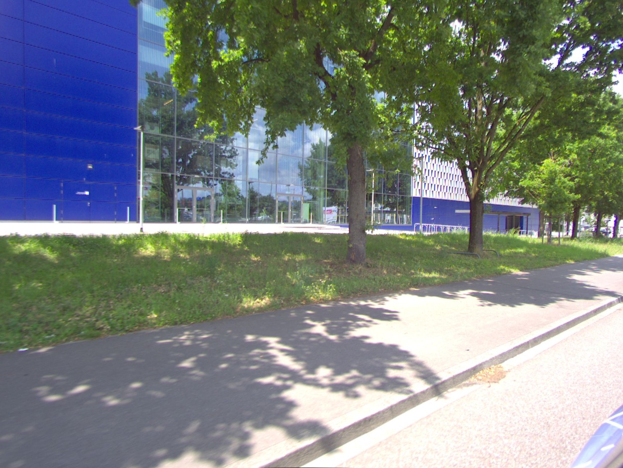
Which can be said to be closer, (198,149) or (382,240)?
(382,240)

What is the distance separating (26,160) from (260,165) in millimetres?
15504

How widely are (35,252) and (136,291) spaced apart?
4074 millimetres

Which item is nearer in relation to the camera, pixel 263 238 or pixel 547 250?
pixel 263 238

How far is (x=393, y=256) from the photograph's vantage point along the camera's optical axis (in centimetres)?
1307

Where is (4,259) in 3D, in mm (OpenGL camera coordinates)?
(-6344, -498, -7923)

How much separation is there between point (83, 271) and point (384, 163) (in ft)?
26.5

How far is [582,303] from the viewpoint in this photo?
24.7 feet

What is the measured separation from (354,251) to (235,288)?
4780mm

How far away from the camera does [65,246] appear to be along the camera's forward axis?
945cm

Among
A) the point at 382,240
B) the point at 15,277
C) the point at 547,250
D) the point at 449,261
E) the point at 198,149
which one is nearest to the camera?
the point at 15,277

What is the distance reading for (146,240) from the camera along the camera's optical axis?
1091cm

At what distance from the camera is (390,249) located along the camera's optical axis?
47.6ft

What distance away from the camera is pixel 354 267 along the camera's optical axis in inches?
425

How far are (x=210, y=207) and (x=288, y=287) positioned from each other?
19.5 m

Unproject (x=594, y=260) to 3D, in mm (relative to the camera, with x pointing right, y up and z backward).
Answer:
(12196, -1103, -16807)

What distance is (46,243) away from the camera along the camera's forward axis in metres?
9.15

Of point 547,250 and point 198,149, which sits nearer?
point 547,250

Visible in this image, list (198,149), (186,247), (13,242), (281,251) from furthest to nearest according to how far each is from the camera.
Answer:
(198,149) → (281,251) → (186,247) → (13,242)

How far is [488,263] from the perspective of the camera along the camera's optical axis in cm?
1324

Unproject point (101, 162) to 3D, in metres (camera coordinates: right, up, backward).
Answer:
(-11.52, 3.74, -20.98)

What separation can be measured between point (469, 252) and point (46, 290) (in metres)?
14.6

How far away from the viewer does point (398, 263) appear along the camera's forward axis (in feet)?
40.5
